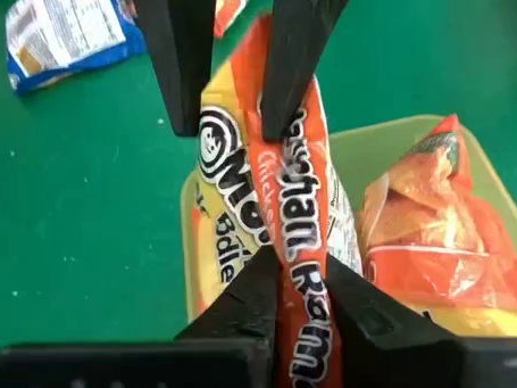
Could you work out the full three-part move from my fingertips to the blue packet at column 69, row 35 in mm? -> 178 millimetres to the left, 79 millimetres up, 248 millimetres forward.
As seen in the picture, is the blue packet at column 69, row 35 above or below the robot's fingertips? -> Above.
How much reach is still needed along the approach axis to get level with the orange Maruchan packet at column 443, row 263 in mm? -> 10 millimetres.
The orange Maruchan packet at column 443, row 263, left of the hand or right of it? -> Right.
